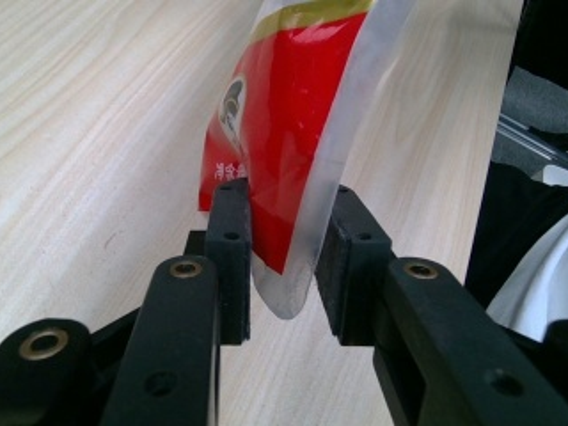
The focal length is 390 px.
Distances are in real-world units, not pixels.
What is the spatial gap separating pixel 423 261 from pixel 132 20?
254mm

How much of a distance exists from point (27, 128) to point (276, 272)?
0.181 metres

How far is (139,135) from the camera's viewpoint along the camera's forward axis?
0.214 meters

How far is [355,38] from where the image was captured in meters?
0.069

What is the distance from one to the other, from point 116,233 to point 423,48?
0.275 m

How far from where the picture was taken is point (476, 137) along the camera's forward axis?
0.942 feet

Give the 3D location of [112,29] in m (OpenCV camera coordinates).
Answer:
(-0.111, -0.120, 0.242)

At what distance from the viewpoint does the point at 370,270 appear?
0.273 feet

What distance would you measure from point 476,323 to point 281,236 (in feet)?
0.139

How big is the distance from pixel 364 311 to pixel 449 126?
0.779 feet

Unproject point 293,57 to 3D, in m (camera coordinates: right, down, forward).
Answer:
(0.002, -0.030, 0.076)

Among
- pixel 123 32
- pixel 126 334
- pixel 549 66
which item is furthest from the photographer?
pixel 549 66

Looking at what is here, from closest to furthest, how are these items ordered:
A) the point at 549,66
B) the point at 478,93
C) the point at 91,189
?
the point at 91,189 < the point at 478,93 < the point at 549,66

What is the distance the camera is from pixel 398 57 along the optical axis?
30.4cm

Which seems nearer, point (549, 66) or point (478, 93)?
point (478, 93)

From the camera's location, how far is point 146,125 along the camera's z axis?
0.218 meters

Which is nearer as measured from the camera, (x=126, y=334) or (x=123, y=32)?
(x=126, y=334)

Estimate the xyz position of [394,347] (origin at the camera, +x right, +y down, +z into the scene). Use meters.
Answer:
(0.021, 0.026, 0.076)

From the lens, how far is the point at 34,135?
7.73 inches

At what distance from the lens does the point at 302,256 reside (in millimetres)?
89

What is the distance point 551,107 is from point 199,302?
169.9 centimetres

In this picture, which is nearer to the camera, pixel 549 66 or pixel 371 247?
pixel 371 247

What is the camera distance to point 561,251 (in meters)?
0.324
